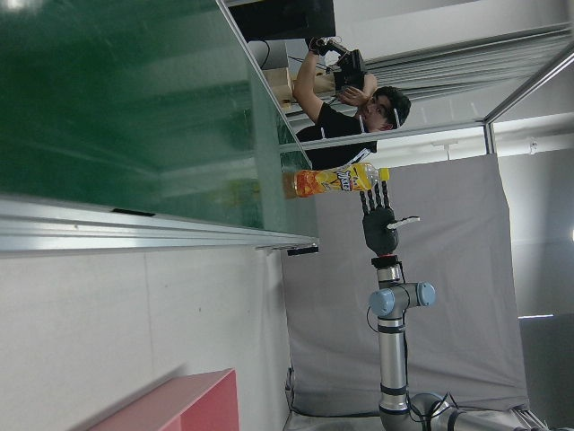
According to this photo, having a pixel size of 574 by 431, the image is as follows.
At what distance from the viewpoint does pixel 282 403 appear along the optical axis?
1516 millimetres

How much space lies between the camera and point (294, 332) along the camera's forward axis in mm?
1776

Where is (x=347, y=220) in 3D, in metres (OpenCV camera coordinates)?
(0.249, 0.022, 1.741)

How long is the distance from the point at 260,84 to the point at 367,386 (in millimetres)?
1425

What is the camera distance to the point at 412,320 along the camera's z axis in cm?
169.4

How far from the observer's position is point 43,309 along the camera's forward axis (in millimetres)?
426

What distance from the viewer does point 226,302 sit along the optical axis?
3.313 ft

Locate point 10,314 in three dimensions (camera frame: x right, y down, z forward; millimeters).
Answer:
(-259, 93, 384)

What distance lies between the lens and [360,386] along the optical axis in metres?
1.705

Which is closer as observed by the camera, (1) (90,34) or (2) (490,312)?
(1) (90,34)

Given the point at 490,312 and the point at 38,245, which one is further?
the point at 490,312

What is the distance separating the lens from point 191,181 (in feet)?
1.044

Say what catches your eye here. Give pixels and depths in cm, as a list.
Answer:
- person (335, 123): 199.3 cm

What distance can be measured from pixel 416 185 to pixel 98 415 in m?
1.481

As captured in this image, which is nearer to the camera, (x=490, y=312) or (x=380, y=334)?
(x=380, y=334)

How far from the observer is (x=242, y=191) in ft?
1.550

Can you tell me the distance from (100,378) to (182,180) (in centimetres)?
34.2

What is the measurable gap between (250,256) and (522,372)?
1.188 meters
